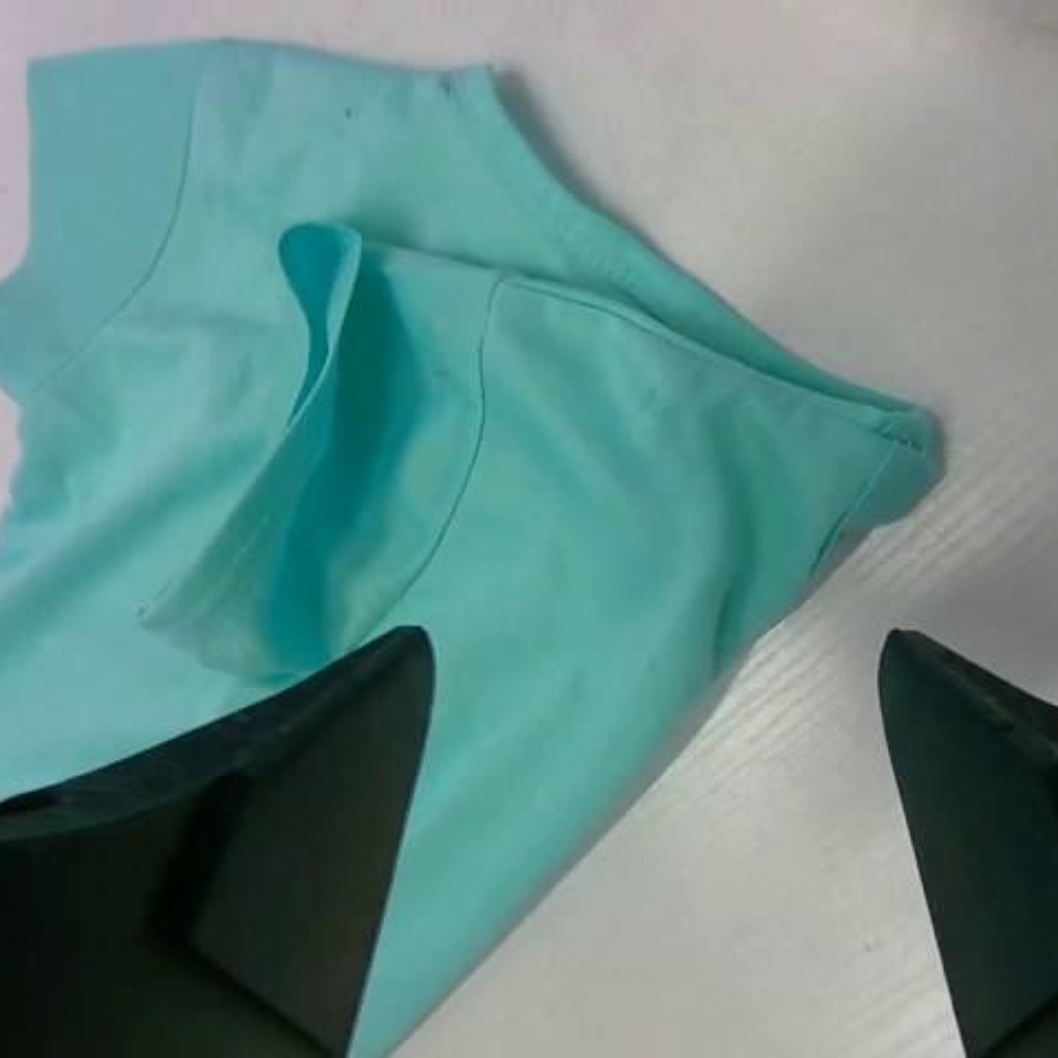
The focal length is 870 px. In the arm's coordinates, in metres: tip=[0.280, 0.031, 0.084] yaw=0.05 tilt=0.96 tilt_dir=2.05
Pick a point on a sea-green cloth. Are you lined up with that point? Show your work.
Sea-green cloth: pixel (344, 384)
Spot straight below the gripper: (813, 592)
Offset right in the image ~ -0.149 m
Offset up in the image ~ 0.060 m
Image right, in the arm's axes = (cos(yaw), sin(yaw)) = (cos(0.05), sin(0.05)) = (0.999, 0.050)
Image up, in the arm's axes = (-sin(yaw), cos(yaw)) = (-0.050, 0.999)
Move = offset right * image right + offset up * image up = -0.149 * (0.999, 0.050) + 0.060 * (-0.050, 0.999) = (-0.152, 0.052) m
New position = tip + move = (0.280, 0.031) + (-0.152, 0.052) = (0.128, 0.083) m
Distance to move = sqrt((-0.152)**2 + 0.052**2) = 0.161 m
Lined up (within 0.02 m)? 0.161 >= 0.02, so no
